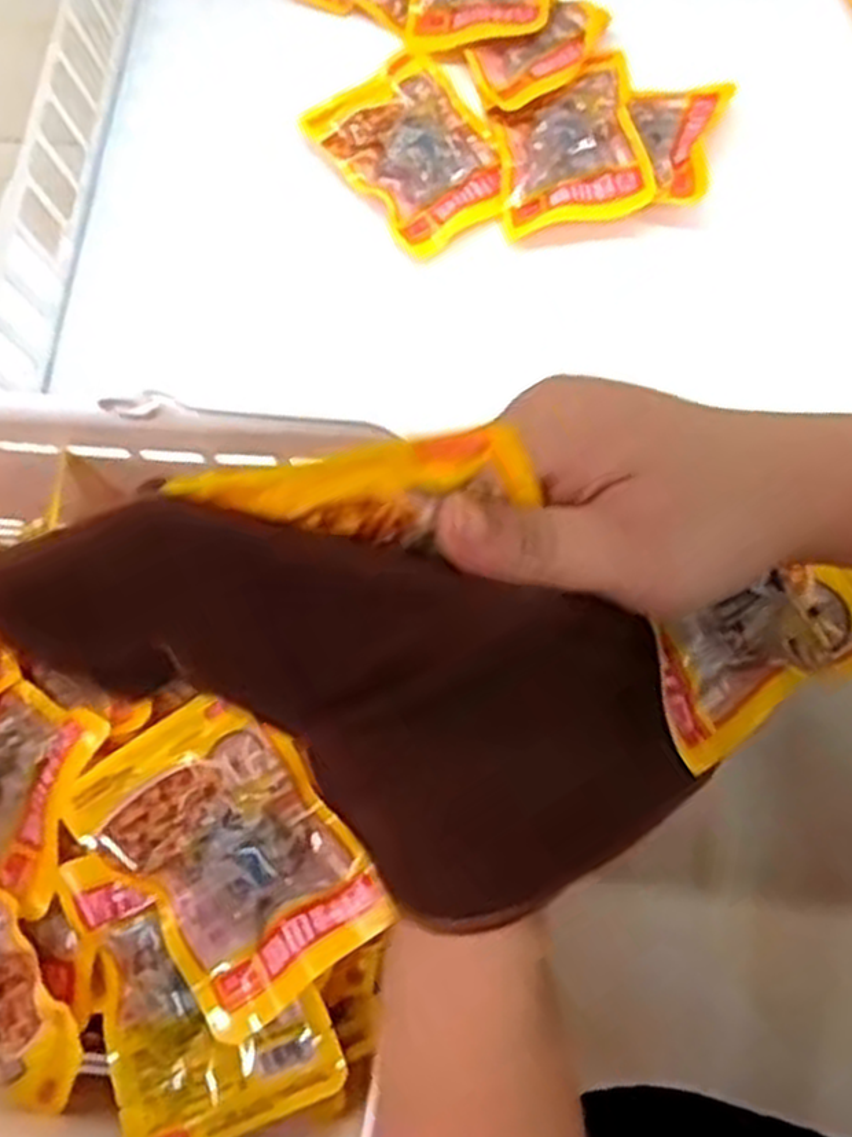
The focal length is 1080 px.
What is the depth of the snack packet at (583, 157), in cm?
60.2
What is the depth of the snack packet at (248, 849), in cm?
42.9
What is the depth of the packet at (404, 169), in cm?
61.3
